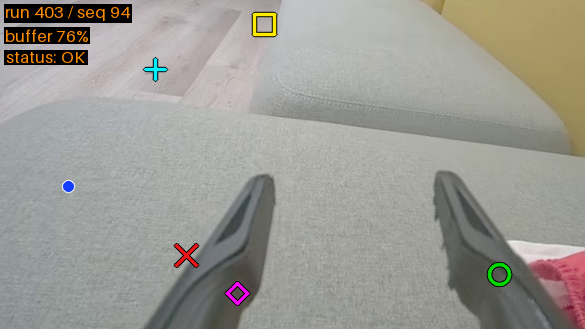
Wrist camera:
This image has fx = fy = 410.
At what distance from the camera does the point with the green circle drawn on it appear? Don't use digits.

seven centimetres

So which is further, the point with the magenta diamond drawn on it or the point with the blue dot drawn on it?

the point with the blue dot drawn on it

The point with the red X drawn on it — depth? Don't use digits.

twenty-seven centimetres

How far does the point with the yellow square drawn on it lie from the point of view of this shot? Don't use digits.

two hundred seventeen centimetres

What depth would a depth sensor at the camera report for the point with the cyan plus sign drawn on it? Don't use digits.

one hundred forty-seven centimetres

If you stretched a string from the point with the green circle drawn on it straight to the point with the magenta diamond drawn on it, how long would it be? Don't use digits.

five centimetres

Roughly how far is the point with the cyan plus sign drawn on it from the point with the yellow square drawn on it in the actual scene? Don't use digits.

eighty-seven centimetres

